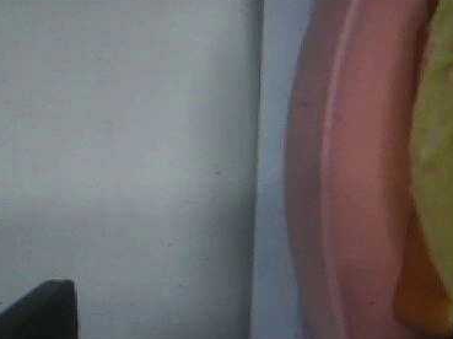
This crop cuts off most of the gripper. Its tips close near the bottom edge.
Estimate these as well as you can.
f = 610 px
What's the along-axis gap between the gripper tips and the pink plate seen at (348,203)? I need it in mm. Digits only. -> 71
The gripper must shift which way to line up with the pink plate, left or right? -> right
